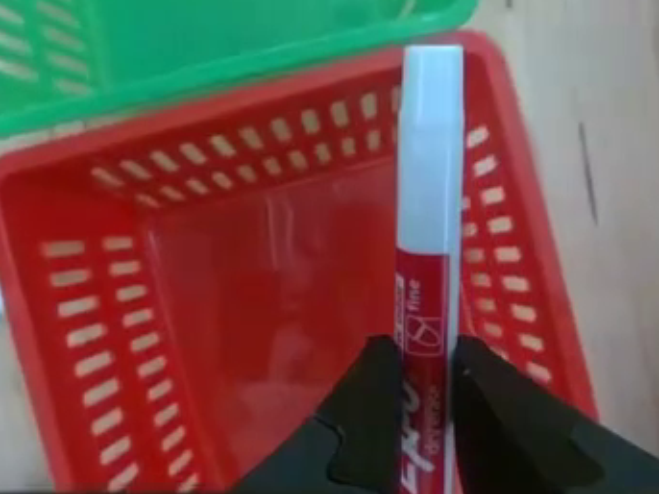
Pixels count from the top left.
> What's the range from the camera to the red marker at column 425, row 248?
~3.7 in
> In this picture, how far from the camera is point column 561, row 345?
~5.0 in
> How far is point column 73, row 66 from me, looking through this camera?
~6.8 in
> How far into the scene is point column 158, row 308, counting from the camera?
~7.2 in
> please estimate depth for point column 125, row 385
~6.3 in
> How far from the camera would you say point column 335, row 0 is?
~7.2 in
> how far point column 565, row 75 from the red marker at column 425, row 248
~4.5 in
